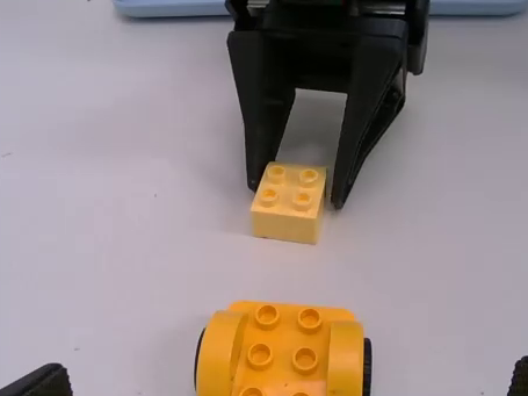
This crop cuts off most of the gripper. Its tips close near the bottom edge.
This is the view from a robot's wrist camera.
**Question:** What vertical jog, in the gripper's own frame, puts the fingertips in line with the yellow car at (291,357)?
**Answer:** down 4.0 cm

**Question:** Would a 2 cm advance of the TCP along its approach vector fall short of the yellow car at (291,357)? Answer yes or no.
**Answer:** yes

